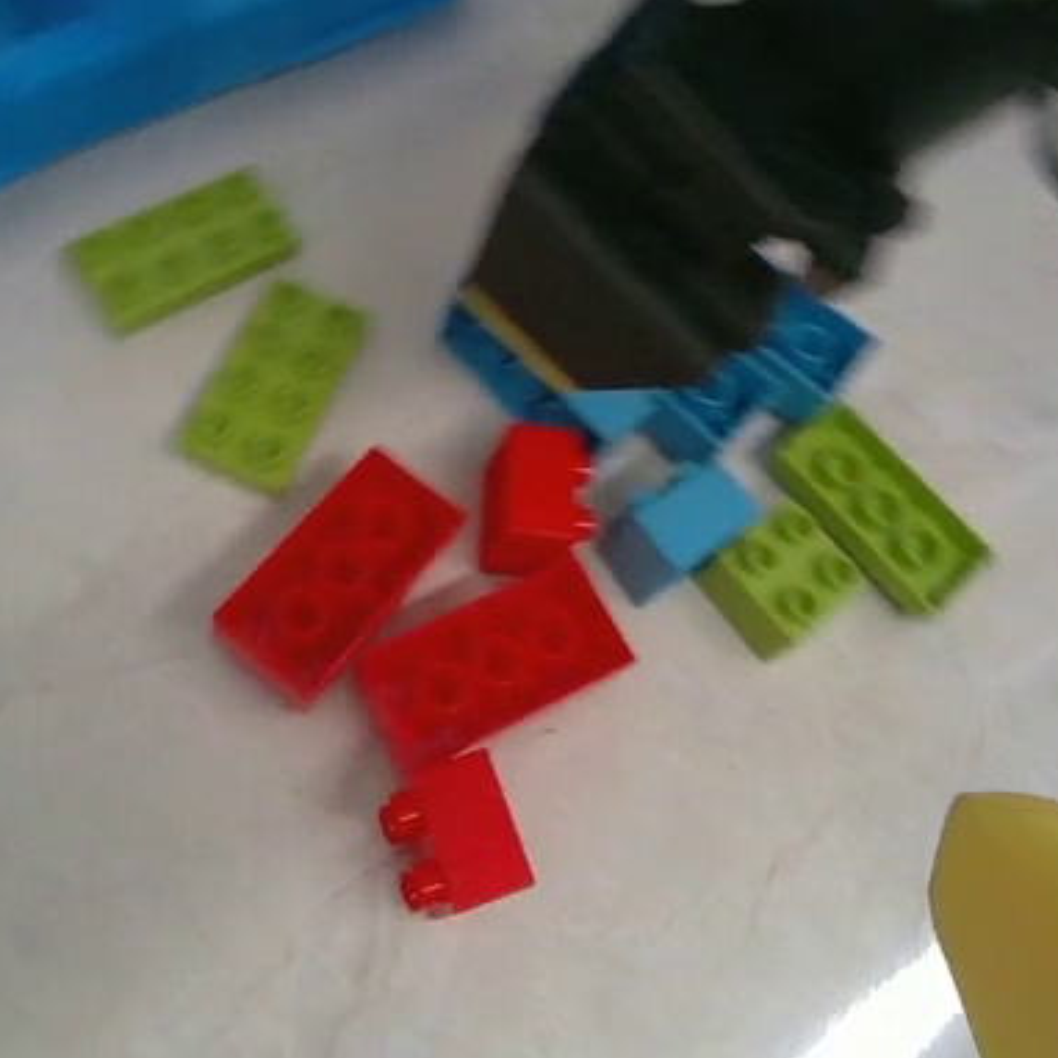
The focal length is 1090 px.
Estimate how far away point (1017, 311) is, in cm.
38.0
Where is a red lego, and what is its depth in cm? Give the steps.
Pixel: (353, 560)
Opposite edges: (253, 669), (425, 484)
Size in pixels = sqrt((425 - 253)**2 + (669 - 484)**2) = 253 px
True size ~ 6.6 cm
Depth = focal length * true size / size in pixels = 1090 * 6.6 / 253 = 28.4 cm
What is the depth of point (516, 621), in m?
0.275
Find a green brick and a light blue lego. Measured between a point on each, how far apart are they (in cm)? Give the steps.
Green brick: pixel (264, 402), depth ~ 30.3 cm
Light blue lego: pixel (677, 527), depth ~ 28.3 cm
Difference across the image ~ 11.5 cm
Depth difference = 30.3 - 28.3 = 2.0 cm
Straight-line distance = sqrt(difference across the image**2 + depth difference**2) = sqrt(11.5**2 + 2.0**2) = 11.7 cm
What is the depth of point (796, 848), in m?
0.283
